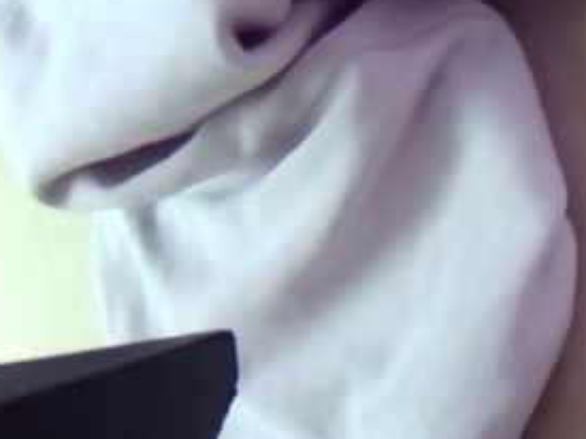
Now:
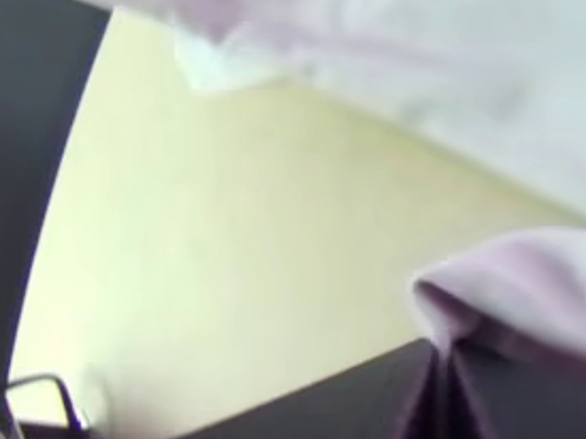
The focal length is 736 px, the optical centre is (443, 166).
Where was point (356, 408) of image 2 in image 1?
on the gripper
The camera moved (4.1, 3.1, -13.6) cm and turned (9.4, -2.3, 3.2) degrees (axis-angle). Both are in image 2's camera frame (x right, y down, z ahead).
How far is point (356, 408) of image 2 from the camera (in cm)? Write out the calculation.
In image 1: it moves with the camera, so can't triangulate
Estimated depth ≈ 7.1 cm
